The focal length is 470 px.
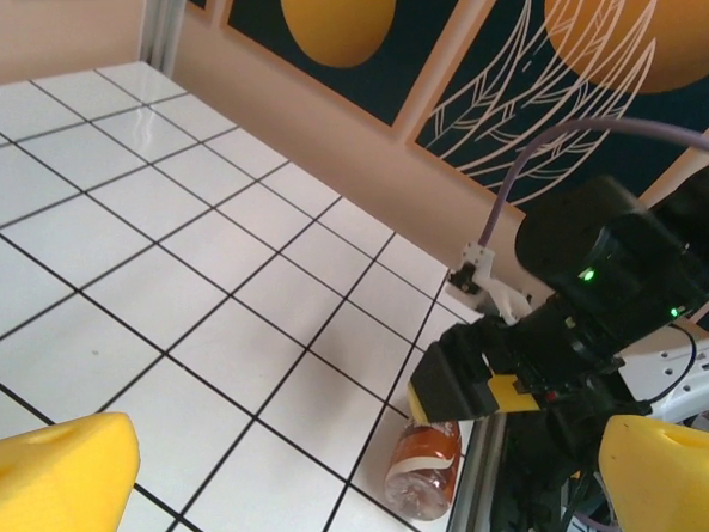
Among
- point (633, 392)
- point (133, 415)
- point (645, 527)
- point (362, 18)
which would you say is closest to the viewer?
point (645, 527)

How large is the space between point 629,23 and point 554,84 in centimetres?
10.2

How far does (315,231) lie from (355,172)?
0.180 m

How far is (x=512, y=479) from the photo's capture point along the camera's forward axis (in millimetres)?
476

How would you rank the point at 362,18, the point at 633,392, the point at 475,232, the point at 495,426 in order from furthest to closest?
the point at 475,232 → the point at 362,18 → the point at 495,426 → the point at 633,392

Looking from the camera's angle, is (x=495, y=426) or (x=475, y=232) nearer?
(x=495, y=426)

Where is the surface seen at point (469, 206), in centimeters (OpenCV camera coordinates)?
(17.9, -9.3, 73.4)

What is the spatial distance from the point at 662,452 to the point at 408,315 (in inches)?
20.97

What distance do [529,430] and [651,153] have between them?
0.394 meters

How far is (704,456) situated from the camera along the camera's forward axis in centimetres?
7.1

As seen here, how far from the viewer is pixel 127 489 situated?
9.2cm

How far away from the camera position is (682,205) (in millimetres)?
259

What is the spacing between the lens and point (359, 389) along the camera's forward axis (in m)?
0.491

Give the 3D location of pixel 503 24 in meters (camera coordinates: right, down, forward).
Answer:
(0.192, -0.310, 0.600)

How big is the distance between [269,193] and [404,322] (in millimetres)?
260

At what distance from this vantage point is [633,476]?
3.26 inches

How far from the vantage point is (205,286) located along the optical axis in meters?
0.501

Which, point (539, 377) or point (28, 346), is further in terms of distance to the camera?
point (28, 346)

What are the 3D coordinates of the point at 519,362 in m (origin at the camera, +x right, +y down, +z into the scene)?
(0.113, 0.066, 0.322)

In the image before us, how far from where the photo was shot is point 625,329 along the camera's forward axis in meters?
0.279

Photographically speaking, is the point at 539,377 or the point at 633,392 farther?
the point at 633,392

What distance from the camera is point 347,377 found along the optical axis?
1.632ft

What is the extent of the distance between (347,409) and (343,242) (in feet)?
0.840
